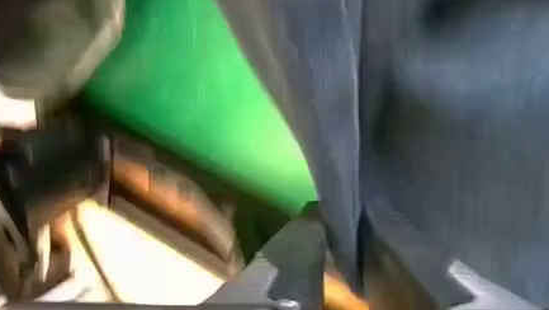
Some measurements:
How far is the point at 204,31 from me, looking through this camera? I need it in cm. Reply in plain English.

23.3 centimetres or so.

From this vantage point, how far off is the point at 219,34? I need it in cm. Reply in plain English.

The depth is 23.0 centimetres.

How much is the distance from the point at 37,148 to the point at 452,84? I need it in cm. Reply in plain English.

Best guess: 23.0 centimetres.

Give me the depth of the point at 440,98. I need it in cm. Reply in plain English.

Roughly 17.7 centimetres.

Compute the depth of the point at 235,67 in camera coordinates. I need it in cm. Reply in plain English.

23.5 centimetres.

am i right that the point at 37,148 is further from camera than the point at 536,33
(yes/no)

Yes

